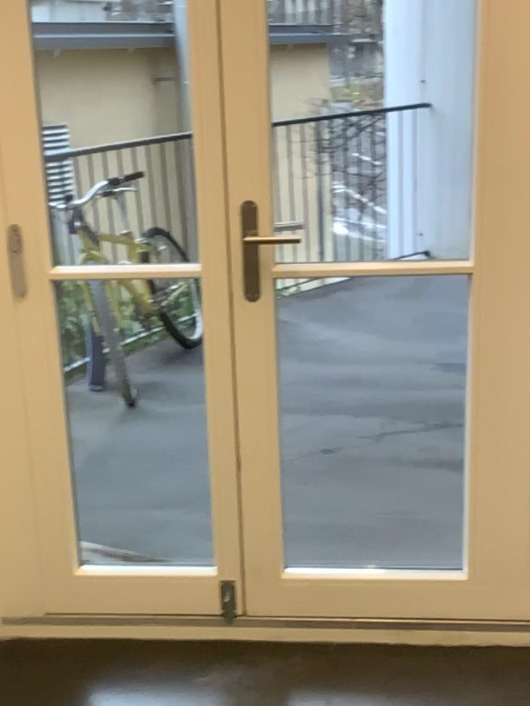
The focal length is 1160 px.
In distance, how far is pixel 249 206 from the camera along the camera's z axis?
2.65 metres

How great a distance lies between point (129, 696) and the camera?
2684 millimetres

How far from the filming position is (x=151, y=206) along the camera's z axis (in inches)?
179

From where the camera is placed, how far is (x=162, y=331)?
471 centimetres

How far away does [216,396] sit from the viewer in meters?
2.76

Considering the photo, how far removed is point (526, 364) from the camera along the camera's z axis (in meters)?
2.73

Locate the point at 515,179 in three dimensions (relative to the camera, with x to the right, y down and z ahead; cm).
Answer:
(55, -38, 260)

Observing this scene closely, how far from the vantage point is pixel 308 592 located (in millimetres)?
2863

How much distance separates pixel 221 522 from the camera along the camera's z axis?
9.33ft

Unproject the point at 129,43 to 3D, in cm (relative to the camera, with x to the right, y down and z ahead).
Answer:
(-51, -117, 446)

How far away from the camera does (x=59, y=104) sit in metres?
4.34

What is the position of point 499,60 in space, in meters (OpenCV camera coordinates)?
(0.50, -0.62, 2.53)
